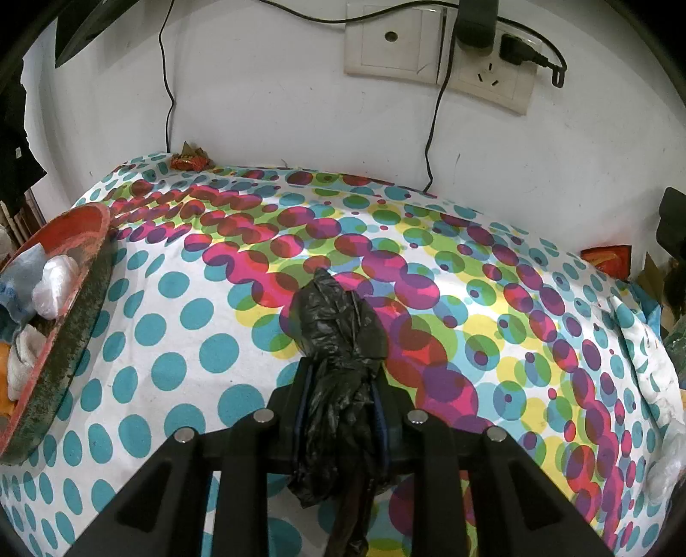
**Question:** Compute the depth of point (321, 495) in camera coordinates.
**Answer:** Around 2.7 inches.

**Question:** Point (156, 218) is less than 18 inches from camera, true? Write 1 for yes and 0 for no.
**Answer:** 1

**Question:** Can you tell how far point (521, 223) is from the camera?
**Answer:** Around 8.8 inches.

